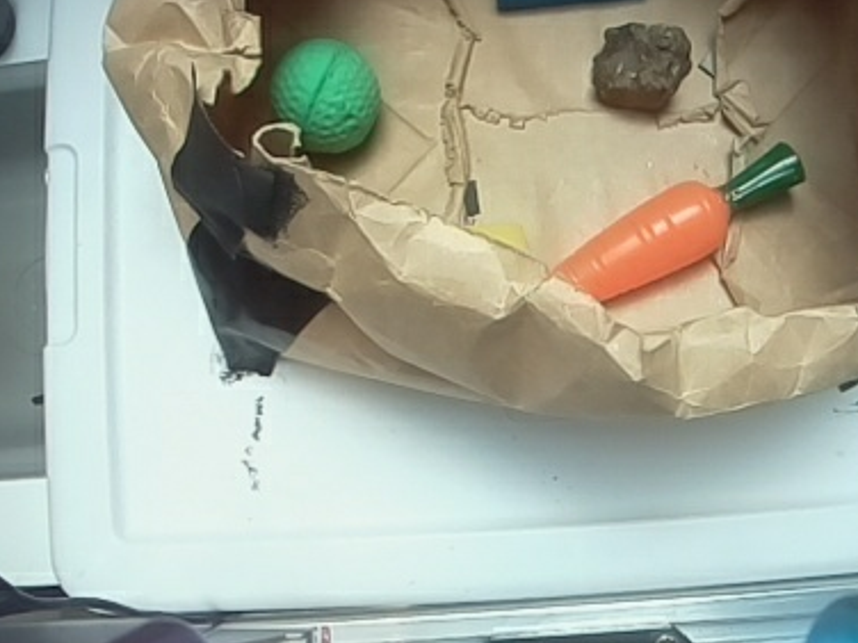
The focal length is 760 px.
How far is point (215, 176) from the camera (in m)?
0.20
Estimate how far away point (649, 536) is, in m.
0.29
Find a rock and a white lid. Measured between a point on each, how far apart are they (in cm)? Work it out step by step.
Rock: pixel (644, 64), depth ≈ 28.7 cm
White lid: pixel (553, 482), depth ≈ 29.6 cm
Offset in the image plane ≈ 16.5 cm
Depth offset = 29.6 - 28.7 = 0.9 cm
Straight-line distance = √(offset in the image plane² + depth offset²) = √(16.5² + 0.9²) = 16.5 cm
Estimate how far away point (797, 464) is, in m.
0.29
